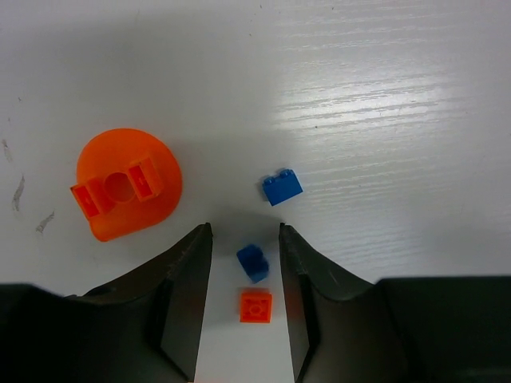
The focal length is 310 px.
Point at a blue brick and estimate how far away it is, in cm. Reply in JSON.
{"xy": [254, 261], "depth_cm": 14.8}
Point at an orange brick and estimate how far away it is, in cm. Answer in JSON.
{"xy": [255, 306], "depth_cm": 16.2}
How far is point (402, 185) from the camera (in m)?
0.148
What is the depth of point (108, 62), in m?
0.129
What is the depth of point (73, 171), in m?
0.141
